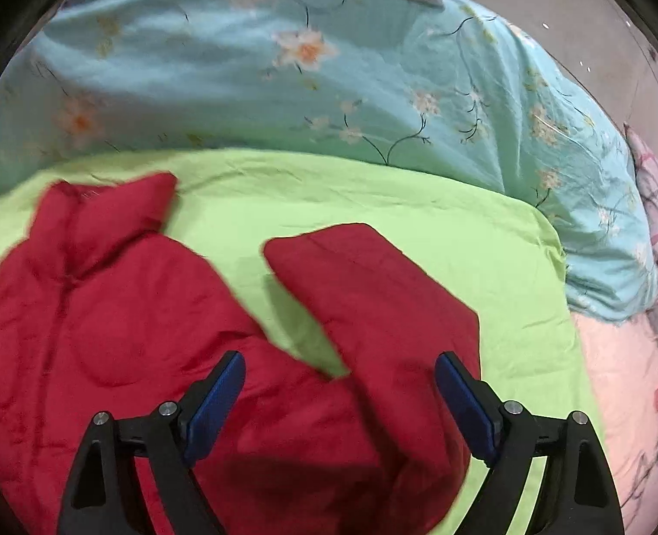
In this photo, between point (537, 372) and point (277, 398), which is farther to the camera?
point (537, 372)

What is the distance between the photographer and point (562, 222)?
32.6 cm

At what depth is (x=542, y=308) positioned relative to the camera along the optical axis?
0.266 metres

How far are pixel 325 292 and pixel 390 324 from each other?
0.046m

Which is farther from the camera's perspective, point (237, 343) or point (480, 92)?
point (480, 92)

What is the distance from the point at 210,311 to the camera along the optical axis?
7.14 inches

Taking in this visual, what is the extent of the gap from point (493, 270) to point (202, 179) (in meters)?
0.376

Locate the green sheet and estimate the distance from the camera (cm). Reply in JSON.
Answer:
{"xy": [377, 190], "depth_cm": 31.9}

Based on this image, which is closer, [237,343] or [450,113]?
[237,343]

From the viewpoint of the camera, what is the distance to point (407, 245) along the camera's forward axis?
0.289 metres

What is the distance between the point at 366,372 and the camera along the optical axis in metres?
0.138

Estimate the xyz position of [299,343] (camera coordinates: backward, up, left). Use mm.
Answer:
(-210, -61, 24)

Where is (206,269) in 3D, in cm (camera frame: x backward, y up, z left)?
(-21.1, -0.1, 10.4)

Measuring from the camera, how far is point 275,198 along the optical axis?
297mm

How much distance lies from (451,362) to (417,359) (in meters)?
0.050

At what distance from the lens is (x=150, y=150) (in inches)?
11.12

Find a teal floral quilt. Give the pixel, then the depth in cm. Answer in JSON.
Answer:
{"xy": [290, 91], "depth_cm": 26.0}

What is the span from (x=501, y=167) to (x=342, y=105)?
26.9cm

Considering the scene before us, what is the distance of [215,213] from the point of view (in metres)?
0.279
